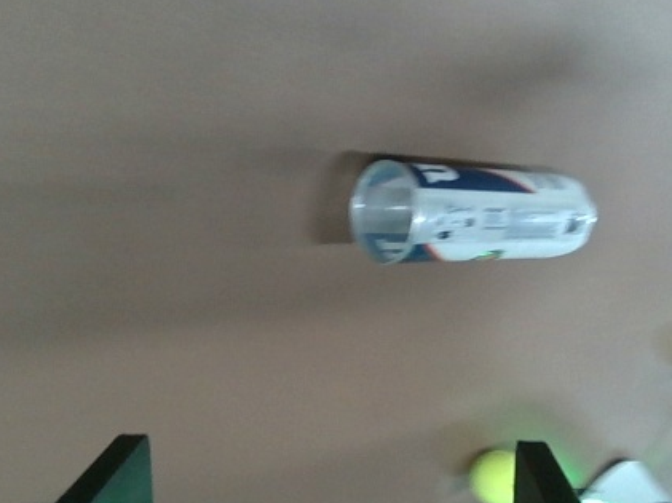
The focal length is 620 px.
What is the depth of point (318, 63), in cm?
40.9
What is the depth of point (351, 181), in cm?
47.0
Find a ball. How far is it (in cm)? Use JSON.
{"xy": [492, 471], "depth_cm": 74.1}
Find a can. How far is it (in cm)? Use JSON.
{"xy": [415, 213], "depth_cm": 42.1}
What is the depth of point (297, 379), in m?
0.533
